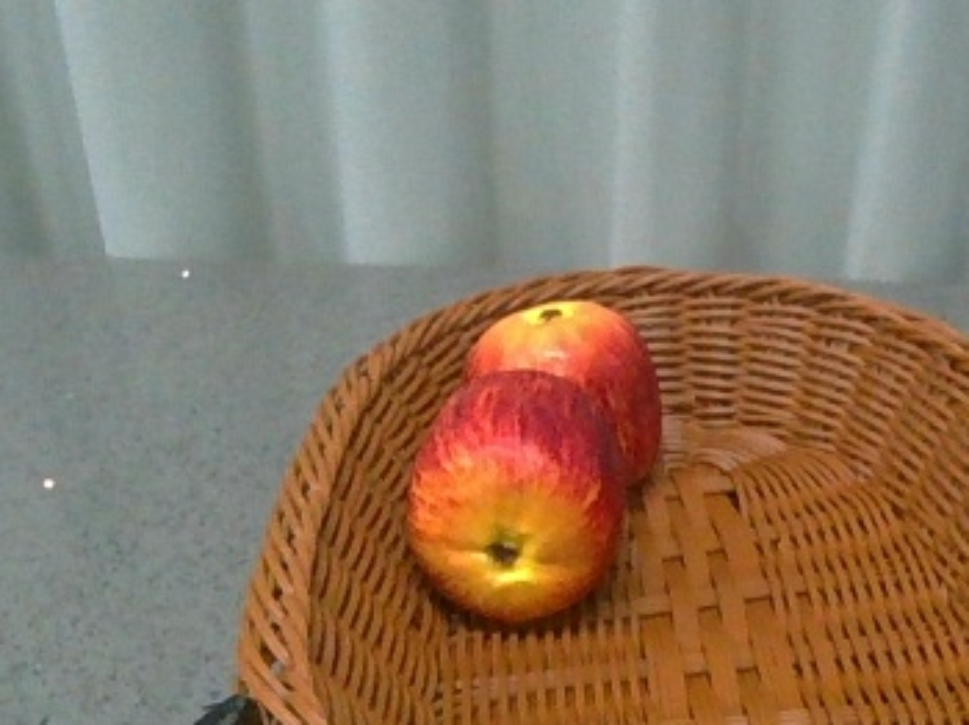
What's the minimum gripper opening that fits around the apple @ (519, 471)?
6.3 cm
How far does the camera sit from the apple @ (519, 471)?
31.0 cm
